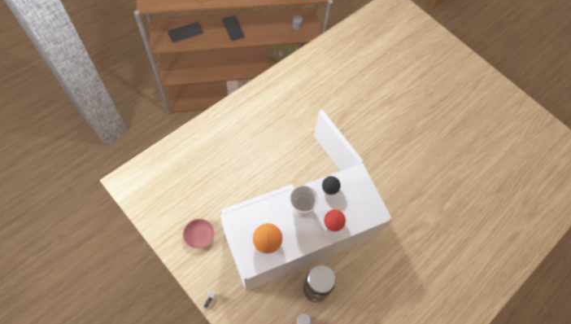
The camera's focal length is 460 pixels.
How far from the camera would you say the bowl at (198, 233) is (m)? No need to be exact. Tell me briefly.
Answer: Estimated at 1.5 m.
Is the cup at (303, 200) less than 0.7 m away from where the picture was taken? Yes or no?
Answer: no
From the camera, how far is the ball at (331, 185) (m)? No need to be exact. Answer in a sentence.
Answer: It's 1.3 m away.
